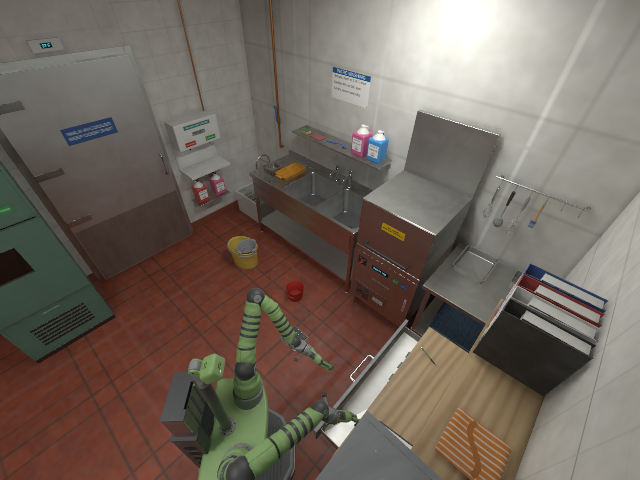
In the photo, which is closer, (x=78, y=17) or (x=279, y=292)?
(x=78, y=17)

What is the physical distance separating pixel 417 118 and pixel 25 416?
3.858 m

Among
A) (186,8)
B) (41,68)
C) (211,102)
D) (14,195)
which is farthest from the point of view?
(211,102)

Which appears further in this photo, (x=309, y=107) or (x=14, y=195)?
(x=309, y=107)

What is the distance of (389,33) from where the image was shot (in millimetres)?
2292

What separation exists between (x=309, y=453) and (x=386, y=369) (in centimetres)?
95.2

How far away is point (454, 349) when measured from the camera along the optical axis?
6.439ft

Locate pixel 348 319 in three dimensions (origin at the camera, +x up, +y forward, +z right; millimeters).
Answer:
(-807, 3136, 289)

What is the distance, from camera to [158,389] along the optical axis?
2598mm

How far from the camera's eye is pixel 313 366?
9.091 ft

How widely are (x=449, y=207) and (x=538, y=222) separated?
62.2 centimetres

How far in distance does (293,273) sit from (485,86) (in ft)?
8.212

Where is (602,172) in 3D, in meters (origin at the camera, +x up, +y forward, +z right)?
(0.403, 1.847, 1.689)

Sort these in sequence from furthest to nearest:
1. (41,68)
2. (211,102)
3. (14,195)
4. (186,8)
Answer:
(211,102), (186,8), (41,68), (14,195)

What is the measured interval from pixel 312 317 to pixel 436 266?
1307mm

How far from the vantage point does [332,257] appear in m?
3.495

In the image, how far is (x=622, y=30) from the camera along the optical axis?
1.526 metres

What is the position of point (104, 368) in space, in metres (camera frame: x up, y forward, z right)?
(-1.131, 2.718, -1.896)

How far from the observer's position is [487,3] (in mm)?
1826

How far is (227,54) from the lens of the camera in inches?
130.60

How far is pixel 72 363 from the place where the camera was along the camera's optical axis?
108.07 inches

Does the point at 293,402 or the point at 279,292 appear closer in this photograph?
the point at 293,402

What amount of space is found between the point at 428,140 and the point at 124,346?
127.43 inches
